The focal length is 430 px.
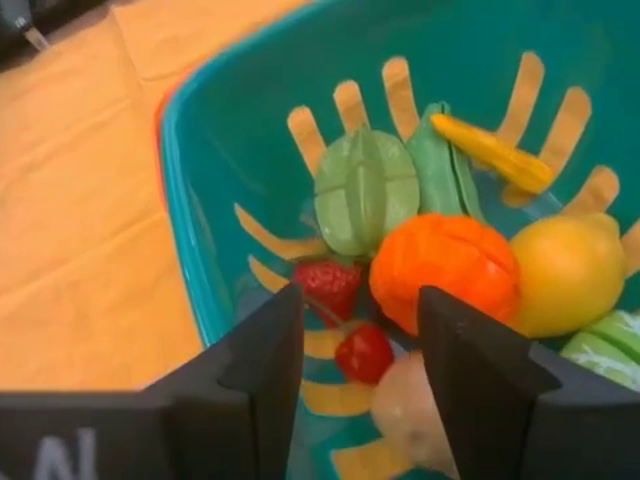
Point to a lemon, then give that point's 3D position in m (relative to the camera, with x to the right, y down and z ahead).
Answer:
(567,272), at (0.088, 0.012, 0.153)

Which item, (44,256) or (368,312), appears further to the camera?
(44,256)

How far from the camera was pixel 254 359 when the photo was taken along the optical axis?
0.067 metres

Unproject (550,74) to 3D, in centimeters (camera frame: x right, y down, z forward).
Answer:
(9.5, -6.9, 17.7)

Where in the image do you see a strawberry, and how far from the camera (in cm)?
[328,283], 19.4 cm

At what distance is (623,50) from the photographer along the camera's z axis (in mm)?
140

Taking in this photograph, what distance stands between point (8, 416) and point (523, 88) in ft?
0.706

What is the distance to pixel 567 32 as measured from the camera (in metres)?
0.157

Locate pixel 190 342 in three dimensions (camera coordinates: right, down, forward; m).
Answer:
(-0.067, 0.052, 0.224)

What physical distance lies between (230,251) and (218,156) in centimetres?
4.7

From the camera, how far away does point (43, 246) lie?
0.281 metres

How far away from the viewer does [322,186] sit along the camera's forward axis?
21.1 centimetres

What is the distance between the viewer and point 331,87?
0.687 ft

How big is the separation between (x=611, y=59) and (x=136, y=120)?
284 mm

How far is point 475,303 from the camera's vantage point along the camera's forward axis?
13.8 cm

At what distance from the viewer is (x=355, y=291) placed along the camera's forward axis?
200mm

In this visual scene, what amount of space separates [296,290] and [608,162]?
0.142m

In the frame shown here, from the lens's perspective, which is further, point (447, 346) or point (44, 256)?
point (44, 256)

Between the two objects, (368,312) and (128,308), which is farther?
(128,308)
